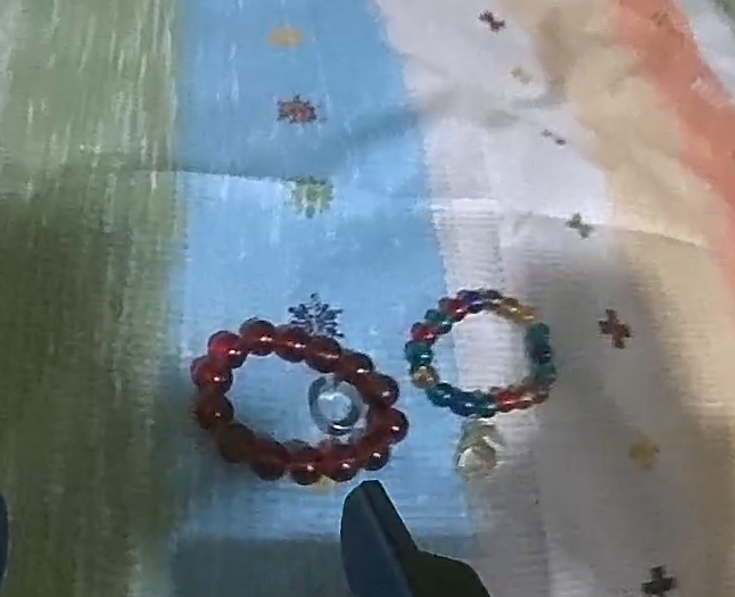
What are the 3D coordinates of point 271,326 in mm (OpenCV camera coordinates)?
(-36, 11, 262)

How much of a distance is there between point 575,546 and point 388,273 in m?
0.135

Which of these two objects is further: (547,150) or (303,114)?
(547,150)

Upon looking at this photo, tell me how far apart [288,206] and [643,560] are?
0.692 feet

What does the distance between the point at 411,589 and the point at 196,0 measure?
0.342 metres

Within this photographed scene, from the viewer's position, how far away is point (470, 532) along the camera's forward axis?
248 millimetres

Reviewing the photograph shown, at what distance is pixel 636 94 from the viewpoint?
1.405 feet

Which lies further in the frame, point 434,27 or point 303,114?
point 434,27

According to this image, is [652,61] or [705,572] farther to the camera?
[652,61]

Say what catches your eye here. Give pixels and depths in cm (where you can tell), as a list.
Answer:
- striped cloth [49, 121]: 27.9 cm
- dark red bead bracelet [299, 411]
- multicoloured bead bracelet [482, 355]

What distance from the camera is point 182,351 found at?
0.803 ft

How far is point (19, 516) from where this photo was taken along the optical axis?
0.194 metres

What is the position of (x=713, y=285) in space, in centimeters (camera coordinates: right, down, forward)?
(19.7, -0.8, 35.8)

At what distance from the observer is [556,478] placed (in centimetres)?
26.8

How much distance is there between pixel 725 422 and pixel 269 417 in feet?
0.748

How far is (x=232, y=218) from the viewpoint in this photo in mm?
281

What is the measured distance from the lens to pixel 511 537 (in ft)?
0.827

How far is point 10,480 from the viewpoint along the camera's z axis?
19.8 centimetres
